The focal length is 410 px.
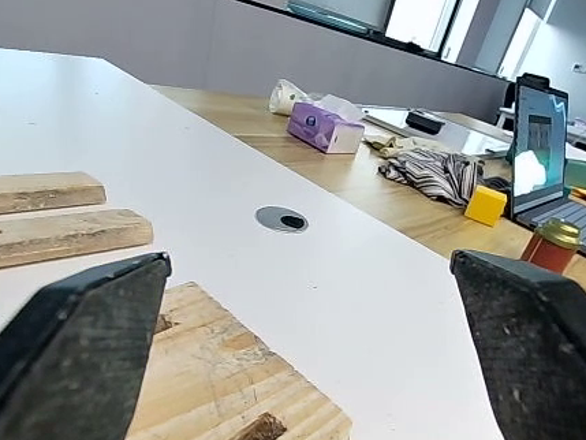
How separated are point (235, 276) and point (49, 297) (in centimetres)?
26.9

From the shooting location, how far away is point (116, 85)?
2.623 feet

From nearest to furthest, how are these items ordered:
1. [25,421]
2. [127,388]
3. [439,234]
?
[25,421], [127,388], [439,234]

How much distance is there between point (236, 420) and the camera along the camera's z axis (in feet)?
0.594

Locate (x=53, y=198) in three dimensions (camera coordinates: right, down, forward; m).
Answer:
(-0.205, -0.017, 0.366)

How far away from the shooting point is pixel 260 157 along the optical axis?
613mm

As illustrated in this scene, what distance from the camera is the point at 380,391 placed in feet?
0.827

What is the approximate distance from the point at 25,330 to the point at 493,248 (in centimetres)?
57.5

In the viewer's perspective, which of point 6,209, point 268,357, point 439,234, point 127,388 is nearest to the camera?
point 127,388

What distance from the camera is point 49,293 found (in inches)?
2.66

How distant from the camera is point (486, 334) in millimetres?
84

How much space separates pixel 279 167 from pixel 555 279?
1.762 ft

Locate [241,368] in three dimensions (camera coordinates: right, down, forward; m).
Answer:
(-0.027, 0.077, 0.210)

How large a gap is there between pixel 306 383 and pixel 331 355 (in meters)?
0.065

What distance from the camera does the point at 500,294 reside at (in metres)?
0.077

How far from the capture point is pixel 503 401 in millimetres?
77

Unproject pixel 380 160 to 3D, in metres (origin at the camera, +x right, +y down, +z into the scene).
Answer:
(0.177, -0.119, 0.845)

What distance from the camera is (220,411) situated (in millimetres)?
183

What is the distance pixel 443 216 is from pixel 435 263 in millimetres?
195

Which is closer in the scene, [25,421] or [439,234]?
[25,421]

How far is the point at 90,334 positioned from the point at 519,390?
0.073 m

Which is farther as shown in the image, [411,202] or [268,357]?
[411,202]

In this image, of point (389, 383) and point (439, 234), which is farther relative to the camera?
point (439, 234)
